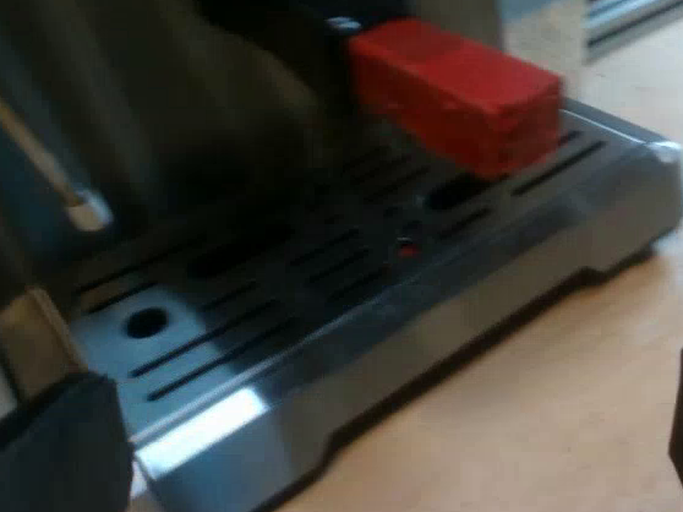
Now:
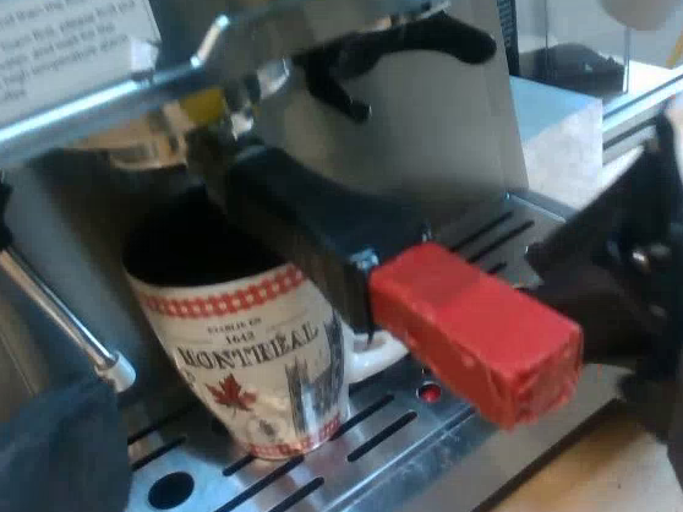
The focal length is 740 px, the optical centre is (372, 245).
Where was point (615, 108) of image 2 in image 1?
[596, 9]
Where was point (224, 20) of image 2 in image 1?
out of view
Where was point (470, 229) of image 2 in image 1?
hidden
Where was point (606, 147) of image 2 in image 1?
[588, 44]
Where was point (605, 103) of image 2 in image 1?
[587, 0]
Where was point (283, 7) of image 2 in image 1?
out of view
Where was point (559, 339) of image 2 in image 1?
[545, 81]
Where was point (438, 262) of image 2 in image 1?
[422, 30]
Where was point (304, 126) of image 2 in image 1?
out of view
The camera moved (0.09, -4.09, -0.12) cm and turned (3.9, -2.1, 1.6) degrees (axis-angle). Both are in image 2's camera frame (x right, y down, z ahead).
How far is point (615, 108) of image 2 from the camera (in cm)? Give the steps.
Match in image 1: (596, 9)
Lens distortion: small
With the camera's turn undone = (596, 9) rotated by (-3.9, 2.1, -1.6) degrees = (615, 55)
Parallax in y = 55 - 108 = -53 px
Pixels from centre = 55 - 245 = -190 px
Depth = (focal length · move down - pixels from centre · move ahead) / parallax = (740 · (-4.09) - (-190) · (-0.12)) / (-53) = (-3026.6 - 22.8) / (-53) = -3049.4 / (-53) = 57.5 cm
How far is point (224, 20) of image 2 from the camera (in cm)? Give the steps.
Match in image 1: out of view, so can't triangulate
Depth ≈ 19.2 cm
